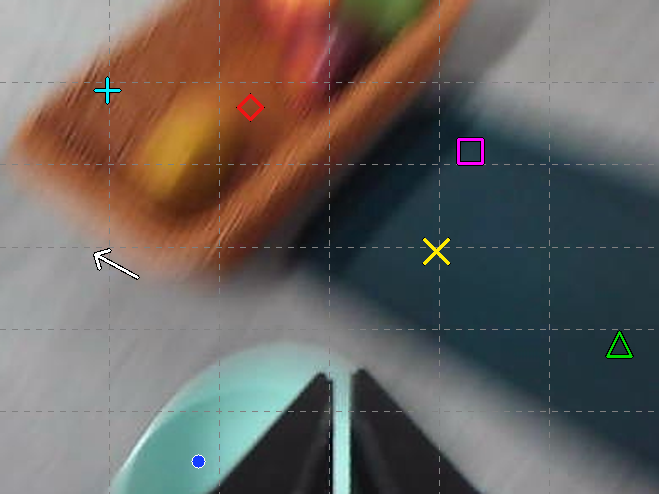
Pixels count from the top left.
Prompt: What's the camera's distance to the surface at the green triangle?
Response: Close to 387 mm.

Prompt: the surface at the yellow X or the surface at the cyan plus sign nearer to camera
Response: The surface at the yellow X is the nearer one.

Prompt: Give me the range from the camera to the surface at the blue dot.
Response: 370 mm from the camera.

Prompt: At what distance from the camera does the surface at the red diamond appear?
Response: Close to 555 mm.

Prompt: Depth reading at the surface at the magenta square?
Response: The depth is 493 mm.

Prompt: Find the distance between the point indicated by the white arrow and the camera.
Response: Around 506 mm.

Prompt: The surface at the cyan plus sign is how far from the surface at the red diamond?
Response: Around 101 mm.

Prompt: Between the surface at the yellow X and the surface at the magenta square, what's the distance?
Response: Around 84 mm, point to point.

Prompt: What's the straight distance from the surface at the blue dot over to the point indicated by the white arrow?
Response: Close to 191 mm.

